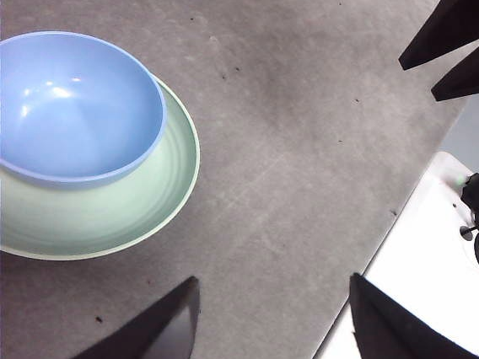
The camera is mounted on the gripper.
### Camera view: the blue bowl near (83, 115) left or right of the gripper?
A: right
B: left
B

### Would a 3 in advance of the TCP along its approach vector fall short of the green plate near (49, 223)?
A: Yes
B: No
A

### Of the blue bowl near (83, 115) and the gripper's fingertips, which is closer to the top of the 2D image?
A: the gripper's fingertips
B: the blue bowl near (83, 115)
B

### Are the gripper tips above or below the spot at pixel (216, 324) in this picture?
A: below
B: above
B

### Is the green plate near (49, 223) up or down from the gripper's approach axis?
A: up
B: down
B

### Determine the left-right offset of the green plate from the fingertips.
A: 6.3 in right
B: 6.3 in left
B

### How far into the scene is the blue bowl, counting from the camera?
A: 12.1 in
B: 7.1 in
A

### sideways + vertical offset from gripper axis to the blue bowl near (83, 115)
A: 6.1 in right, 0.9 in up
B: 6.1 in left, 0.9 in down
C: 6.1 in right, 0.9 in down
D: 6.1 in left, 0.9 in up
D

